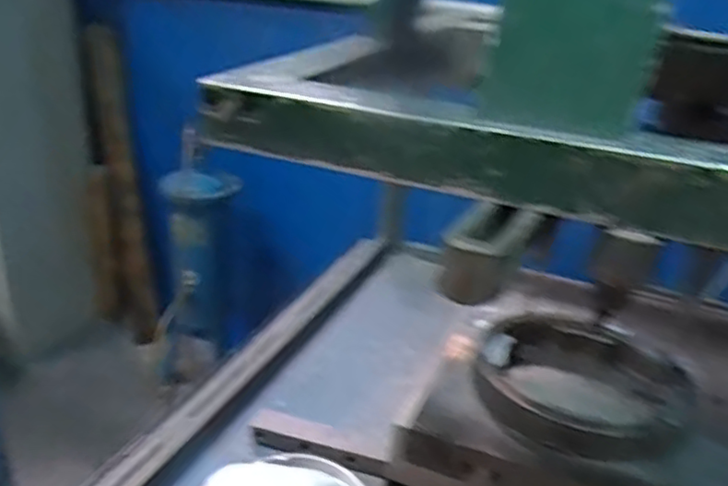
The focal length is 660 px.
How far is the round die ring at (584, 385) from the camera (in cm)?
53.7
